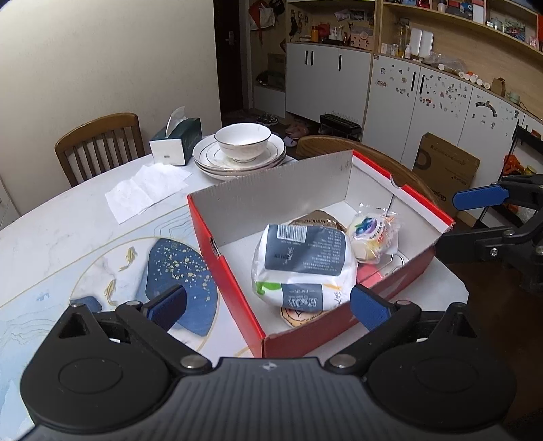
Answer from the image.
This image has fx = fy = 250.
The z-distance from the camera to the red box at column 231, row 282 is 8.4in.
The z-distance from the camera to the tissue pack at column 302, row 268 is 10.6in.
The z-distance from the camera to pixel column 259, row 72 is 105.6in.
